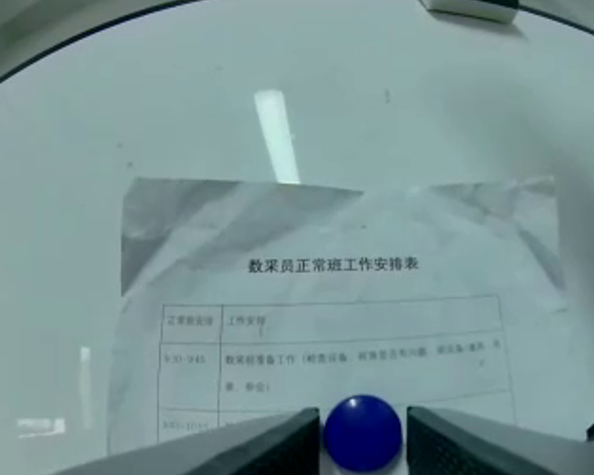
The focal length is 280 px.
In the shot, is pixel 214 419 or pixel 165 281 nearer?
pixel 214 419

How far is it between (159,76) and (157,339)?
20.7 cm

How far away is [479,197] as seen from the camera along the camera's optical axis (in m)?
0.13

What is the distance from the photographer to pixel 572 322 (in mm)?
94

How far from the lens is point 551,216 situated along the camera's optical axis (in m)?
0.12

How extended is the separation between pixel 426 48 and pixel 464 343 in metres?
0.24

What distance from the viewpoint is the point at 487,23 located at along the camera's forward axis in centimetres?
23.6

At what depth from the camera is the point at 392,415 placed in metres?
0.10

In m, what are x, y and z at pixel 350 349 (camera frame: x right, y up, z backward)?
(0.020, -0.045, -0.107)

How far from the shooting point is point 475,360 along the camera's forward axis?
0.10 metres

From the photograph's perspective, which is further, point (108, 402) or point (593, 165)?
point (593, 165)

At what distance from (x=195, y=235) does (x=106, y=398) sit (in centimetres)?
8.6

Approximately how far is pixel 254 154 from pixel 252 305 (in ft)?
0.28

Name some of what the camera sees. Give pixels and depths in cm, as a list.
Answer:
- round blue magnet [366,432]: 8.5 cm

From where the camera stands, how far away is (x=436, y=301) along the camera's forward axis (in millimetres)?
110

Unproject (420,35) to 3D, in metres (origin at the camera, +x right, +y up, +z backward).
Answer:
(0.103, 0.189, -0.219)

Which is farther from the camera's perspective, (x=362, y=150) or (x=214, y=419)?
(x=362, y=150)

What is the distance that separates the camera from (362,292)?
117 mm
